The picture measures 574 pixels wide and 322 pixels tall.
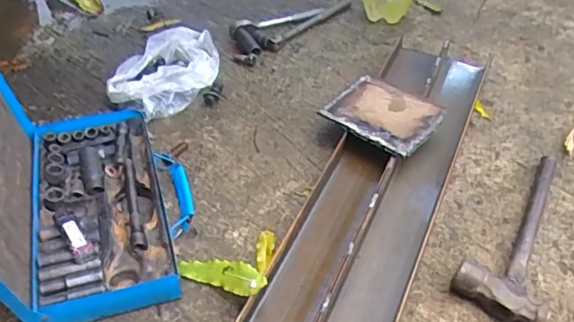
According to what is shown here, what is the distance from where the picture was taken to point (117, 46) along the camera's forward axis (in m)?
0.94

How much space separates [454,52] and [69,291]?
715mm

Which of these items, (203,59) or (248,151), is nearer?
(248,151)

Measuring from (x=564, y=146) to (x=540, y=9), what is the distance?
350 mm

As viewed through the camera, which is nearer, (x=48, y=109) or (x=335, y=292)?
(x=335, y=292)

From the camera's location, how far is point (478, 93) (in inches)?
33.21

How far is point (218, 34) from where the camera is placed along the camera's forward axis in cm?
95.9

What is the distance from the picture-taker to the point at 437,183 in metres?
0.72

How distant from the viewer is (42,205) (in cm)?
65.2

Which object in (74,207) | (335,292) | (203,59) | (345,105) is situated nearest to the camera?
(335,292)

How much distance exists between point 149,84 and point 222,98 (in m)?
0.11

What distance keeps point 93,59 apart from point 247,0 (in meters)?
0.31

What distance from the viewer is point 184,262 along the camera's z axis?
25.28 inches

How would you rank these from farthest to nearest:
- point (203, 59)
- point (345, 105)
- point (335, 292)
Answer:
1. point (203, 59)
2. point (345, 105)
3. point (335, 292)

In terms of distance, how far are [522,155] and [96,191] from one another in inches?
22.42

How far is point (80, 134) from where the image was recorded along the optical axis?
735mm

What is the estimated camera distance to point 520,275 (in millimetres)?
600

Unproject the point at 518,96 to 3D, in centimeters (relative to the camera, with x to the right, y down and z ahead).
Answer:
(35.7, -9.9, 83.4)

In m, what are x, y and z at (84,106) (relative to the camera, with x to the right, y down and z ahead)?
(-0.307, -0.083, 0.834)

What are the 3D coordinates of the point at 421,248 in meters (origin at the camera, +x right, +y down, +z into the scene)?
(0.163, 0.106, 0.653)

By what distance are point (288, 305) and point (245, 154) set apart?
0.24 meters

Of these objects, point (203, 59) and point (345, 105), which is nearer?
point (345, 105)

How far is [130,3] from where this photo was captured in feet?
3.35
